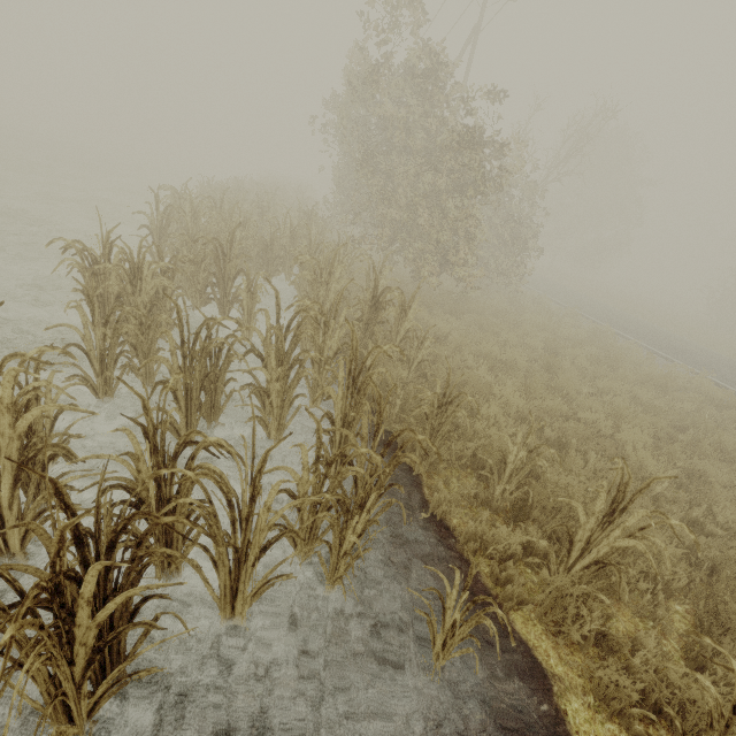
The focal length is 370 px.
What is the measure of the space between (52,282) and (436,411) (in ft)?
26.0

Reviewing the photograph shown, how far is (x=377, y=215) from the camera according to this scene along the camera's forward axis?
1260 centimetres

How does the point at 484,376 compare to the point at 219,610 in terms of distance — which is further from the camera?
the point at 484,376

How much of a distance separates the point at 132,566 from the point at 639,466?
627cm

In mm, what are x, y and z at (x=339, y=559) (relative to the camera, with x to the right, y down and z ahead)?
(-229, 1558, 2994)

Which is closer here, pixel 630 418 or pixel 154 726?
pixel 154 726

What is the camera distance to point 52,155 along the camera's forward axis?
21.1 metres

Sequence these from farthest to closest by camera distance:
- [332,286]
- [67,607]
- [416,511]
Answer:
[332,286], [416,511], [67,607]

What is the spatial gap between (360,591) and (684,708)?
2.57m

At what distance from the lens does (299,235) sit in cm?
1006

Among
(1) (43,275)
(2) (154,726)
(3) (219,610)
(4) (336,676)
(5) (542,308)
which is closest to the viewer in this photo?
(2) (154,726)

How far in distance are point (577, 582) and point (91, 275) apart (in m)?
6.88

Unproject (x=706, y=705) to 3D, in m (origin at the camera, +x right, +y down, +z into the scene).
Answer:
(2.32, 2.31, 2.52)

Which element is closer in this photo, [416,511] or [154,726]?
[154,726]

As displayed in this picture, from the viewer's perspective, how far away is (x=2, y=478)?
2.44 metres

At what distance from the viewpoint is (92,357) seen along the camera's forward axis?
418cm

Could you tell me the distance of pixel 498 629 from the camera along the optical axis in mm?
3193

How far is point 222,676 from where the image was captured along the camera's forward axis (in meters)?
2.52

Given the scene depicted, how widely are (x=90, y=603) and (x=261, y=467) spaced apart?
92 centimetres

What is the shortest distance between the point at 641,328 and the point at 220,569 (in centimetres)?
2183

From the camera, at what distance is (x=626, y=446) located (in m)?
5.60

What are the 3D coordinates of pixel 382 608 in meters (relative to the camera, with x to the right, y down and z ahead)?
(0.12, 2.07, 3.16)
